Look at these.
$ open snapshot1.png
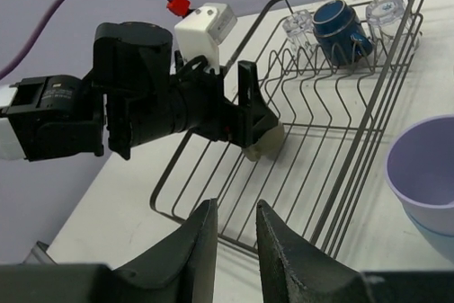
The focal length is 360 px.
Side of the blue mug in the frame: right.
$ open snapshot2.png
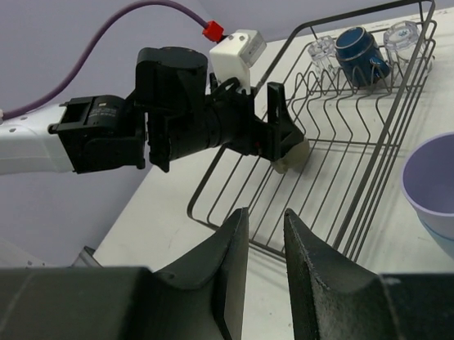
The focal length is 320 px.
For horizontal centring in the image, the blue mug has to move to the left.
